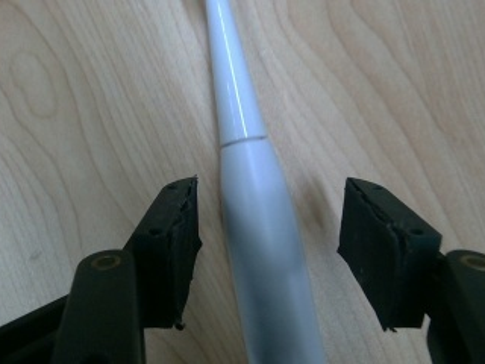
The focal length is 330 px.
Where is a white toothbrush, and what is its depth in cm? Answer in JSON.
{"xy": [256, 228], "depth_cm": 10.8}
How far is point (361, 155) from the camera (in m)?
0.125
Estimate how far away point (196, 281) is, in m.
0.120
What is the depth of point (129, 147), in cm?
11.8
